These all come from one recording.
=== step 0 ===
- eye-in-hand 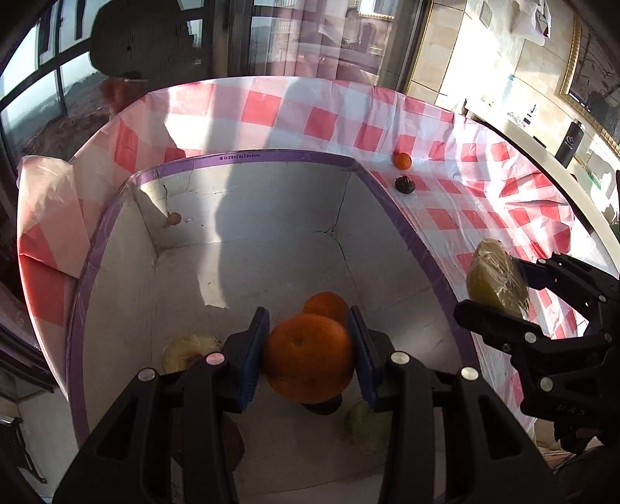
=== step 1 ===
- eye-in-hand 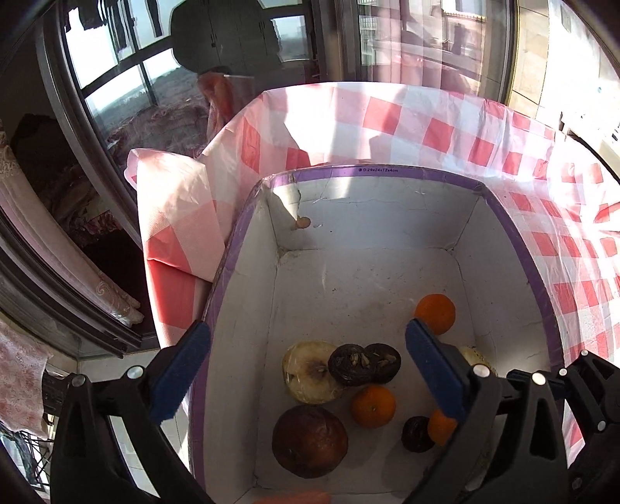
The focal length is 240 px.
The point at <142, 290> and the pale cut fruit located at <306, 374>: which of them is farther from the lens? It would be the point at <142, 290>.
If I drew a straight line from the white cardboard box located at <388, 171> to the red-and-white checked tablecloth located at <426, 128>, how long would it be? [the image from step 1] The distance is about 20.9 cm.
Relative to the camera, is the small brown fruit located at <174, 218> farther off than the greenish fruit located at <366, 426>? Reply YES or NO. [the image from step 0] YES.
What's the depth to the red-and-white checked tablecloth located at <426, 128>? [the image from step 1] The camera is 33.2 cm from the red-and-white checked tablecloth located at <426, 128>.
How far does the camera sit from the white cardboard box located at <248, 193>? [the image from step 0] Close to 25.4 cm.
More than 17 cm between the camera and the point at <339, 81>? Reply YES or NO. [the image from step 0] YES.
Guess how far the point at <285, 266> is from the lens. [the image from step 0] It's 28.4 cm away.
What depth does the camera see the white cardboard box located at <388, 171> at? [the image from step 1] Somewhere near 22.3 cm.
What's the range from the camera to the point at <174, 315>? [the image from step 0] I'd say 22.5 cm.
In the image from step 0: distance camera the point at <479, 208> About 46.6 cm.
